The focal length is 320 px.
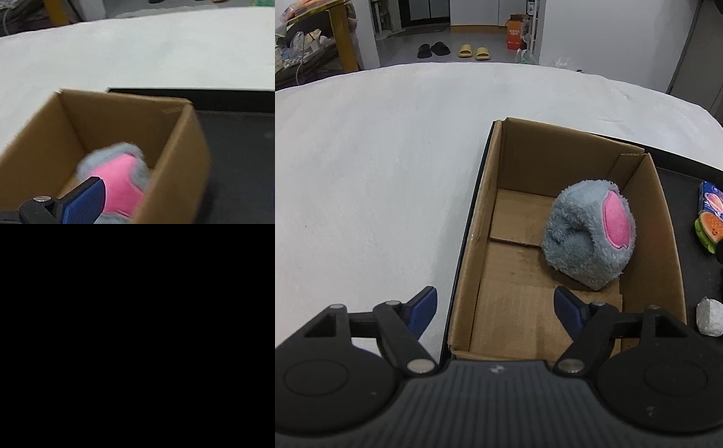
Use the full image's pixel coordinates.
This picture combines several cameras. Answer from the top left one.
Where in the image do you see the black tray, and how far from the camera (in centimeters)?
(266, 101), 31.2 centimeters

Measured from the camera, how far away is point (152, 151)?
0.944ft

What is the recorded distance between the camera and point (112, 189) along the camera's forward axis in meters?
0.21

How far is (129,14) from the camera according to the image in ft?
6.03

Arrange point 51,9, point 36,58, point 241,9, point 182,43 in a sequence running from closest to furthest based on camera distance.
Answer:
point 182,43
point 241,9
point 36,58
point 51,9

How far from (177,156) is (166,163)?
0.01m

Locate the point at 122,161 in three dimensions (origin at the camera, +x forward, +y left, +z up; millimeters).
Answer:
(229, 11, -36)

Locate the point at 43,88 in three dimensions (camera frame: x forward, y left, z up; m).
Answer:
(0.543, 0.164, 0.039)

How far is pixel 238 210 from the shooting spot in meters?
0.25

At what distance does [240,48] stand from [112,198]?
0.34 meters

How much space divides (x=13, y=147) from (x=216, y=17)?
45.3cm

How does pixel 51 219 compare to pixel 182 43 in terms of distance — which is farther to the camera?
pixel 182 43

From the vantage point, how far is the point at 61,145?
0.31m

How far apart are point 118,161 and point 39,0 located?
134.9 centimetres

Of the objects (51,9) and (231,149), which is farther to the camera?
(51,9)

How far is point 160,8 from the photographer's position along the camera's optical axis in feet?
5.91

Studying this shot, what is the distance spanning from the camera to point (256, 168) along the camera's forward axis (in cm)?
27.5

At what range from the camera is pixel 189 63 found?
47.1 cm
